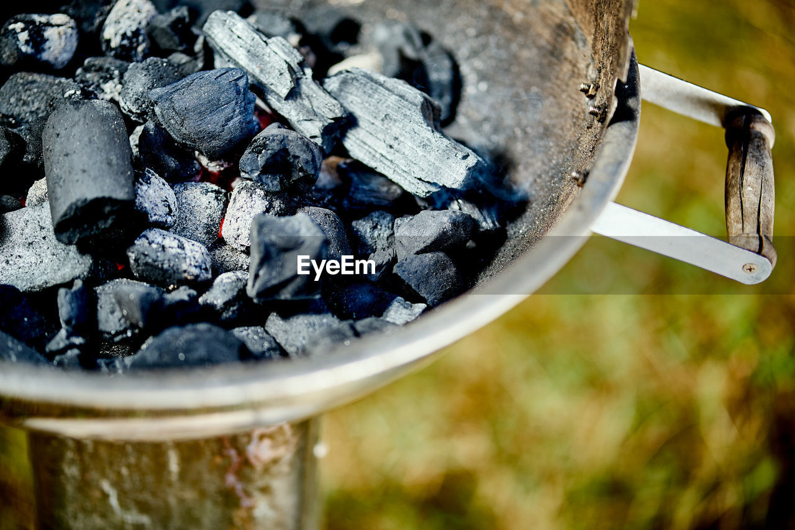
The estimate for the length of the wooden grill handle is 8.9 centimeters.
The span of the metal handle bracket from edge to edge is 11.4 centimeters.
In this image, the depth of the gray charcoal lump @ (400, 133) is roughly 53.2 centimeters.
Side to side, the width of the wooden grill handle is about 2.9 centimeters.
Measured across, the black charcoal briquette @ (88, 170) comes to 5.0 centimeters.
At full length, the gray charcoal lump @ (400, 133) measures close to 12.4 centimeters.
